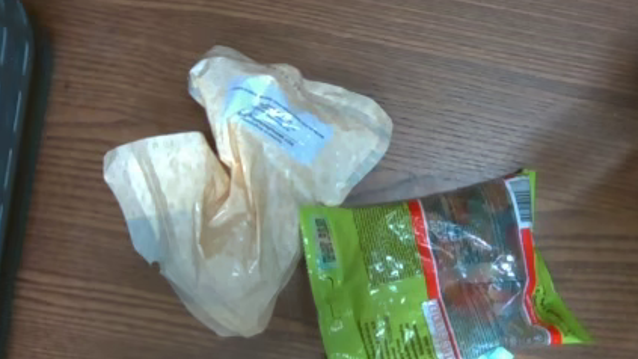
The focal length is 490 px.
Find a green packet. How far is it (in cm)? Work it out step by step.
Position in the image: (433, 288)
Endpoints: (319, 313), (537, 254)
Apparent size = √((537 − 319)² + (313 − 254)²) = 226 px
Physical size ≈ 16.1 cm
Distance from the camera = focal length × physical size / apparent size = 490 × 16.1 / 226 = 34.9 cm
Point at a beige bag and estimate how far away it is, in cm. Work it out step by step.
Position in the image: (302, 131)
Endpoints: (163, 274), (299, 74)
Apparent size = √((299 − 163)² + (274 − 74)²) = 242 px
Physical size ≈ 16.0 cm
Distance from the camera = focal length × physical size / apparent size = 490 × 16.0 / 242 = 32.4 cm
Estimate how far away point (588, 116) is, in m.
0.376
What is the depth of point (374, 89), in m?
0.365
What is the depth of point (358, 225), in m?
0.344
